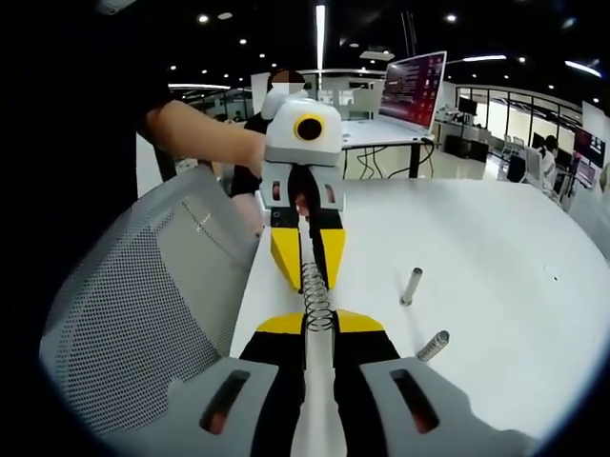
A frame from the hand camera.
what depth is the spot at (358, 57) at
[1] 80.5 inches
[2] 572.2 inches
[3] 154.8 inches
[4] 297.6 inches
[3]
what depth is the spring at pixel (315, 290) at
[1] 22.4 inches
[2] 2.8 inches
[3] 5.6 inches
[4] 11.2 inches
[3]
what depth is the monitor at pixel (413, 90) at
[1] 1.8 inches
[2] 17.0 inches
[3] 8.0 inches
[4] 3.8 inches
[2]
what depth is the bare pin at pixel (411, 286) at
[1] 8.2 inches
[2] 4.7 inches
[1]
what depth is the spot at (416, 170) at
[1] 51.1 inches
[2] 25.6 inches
[2]
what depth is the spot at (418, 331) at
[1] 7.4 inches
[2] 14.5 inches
[1]
